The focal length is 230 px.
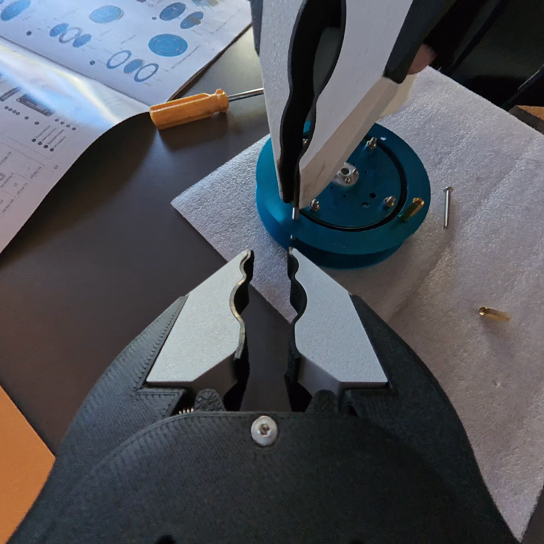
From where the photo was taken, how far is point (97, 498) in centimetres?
4.1

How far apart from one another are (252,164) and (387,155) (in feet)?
0.341

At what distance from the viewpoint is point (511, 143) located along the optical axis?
0.208 metres

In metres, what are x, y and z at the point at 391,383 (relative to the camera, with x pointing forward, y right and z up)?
(0.063, 0.033, -0.031)

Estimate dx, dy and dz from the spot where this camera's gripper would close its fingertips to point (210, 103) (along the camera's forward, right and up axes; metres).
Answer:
(0.051, -0.054, 0.136)

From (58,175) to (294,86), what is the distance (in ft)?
0.596

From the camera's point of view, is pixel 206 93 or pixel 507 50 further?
pixel 507 50

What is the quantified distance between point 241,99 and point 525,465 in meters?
0.336

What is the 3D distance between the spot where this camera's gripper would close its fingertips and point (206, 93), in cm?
16.5

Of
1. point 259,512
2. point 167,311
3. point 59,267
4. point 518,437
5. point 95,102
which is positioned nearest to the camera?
point 259,512

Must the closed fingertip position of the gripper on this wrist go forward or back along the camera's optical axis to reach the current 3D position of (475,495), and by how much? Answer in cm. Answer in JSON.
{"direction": "back", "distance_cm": 10.8}

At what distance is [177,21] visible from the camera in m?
0.259

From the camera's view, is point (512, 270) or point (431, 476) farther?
point (512, 270)

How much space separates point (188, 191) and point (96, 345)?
0.124 m

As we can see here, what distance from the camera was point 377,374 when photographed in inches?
2.57

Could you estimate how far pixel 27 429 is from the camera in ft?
0.400

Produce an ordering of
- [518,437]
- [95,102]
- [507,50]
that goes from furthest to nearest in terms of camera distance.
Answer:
[507,50] → [95,102] → [518,437]

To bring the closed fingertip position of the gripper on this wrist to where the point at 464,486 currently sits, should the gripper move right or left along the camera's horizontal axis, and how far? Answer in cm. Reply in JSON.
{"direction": "right", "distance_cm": 3.9}

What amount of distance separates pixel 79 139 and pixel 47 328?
0.142 metres

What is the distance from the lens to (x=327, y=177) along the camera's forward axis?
0.362 ft

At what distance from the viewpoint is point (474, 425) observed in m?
0.130

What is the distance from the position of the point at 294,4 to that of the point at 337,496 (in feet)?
0.483

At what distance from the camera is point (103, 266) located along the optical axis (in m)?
0.160

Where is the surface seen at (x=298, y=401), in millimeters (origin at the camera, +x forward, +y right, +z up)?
(134, 16, -76)

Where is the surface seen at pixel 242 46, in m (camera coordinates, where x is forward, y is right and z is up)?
(0.253, -0.033, 0.250)

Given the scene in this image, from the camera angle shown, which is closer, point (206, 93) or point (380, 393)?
point (380, 393)

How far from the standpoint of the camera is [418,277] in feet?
0.528
